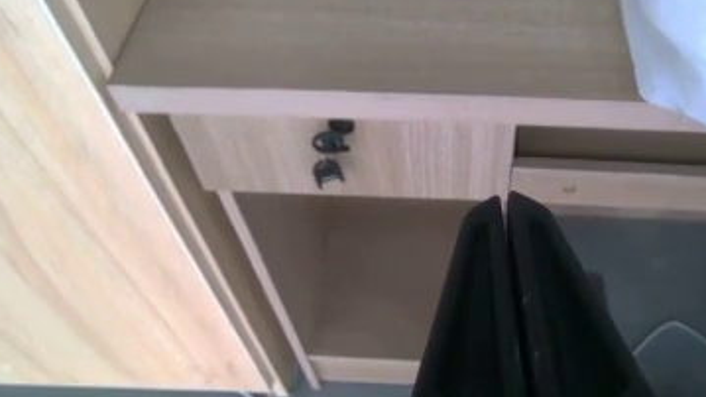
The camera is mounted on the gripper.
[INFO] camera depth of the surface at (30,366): 1056 millimetres.
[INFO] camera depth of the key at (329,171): 586 millimetres.
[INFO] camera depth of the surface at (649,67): 463 millimetres.
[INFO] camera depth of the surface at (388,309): 1086 millimetres.
